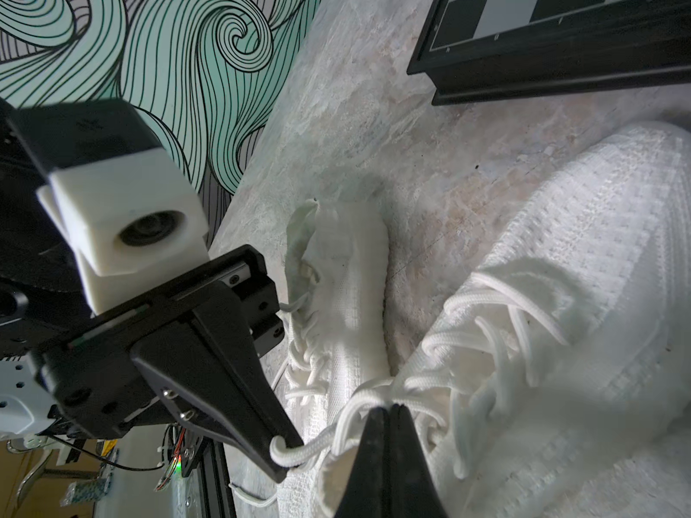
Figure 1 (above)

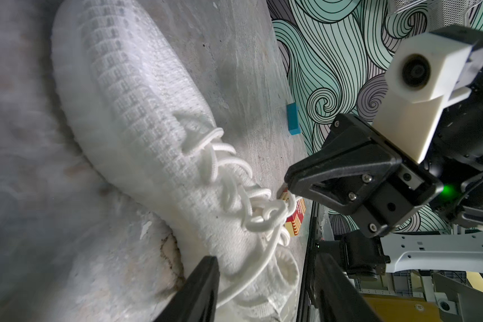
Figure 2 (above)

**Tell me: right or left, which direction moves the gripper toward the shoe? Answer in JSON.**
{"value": "left"}

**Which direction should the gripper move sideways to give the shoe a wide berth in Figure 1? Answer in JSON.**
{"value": "left"}

